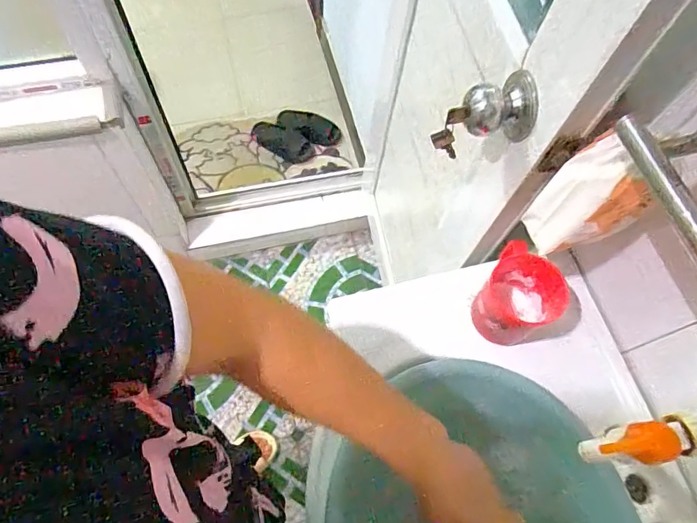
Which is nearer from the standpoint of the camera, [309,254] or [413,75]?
[413,75]

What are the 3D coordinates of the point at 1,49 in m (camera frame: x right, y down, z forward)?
(-0.632, -0.386, 0.796)

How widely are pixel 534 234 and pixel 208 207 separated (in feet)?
3.389

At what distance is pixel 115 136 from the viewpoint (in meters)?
0.891

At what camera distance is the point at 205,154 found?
163.5cm

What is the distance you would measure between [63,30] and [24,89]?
0.158 metres

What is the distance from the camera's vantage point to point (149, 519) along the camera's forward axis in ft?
0.662

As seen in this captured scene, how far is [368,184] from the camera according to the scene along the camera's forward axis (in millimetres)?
1407

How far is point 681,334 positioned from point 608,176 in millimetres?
258

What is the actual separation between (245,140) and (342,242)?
558 mm

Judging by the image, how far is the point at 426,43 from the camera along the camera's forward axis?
1.212 m

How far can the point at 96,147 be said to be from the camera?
0.887 m

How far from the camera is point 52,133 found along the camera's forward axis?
2.804ft

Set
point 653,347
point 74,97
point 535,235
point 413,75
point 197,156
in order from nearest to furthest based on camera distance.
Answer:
point 535,235 < point 653,347 < point 74,97 < point 413,75 < point 197,156

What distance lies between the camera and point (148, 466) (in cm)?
21.2

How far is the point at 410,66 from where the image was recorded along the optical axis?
1.250 m

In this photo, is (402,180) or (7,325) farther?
(402,180)

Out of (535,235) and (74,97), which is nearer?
(535,235)

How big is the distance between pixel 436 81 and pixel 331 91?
515 mm

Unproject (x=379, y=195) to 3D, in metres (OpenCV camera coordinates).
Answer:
(0.089, -0.199, 1.405)

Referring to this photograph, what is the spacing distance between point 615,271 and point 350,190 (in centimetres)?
92.0

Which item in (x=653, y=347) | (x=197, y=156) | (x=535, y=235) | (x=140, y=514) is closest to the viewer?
(x=140, y=514)

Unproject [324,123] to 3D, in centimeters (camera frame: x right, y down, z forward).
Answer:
(-9.0, -50.0, 167.4)
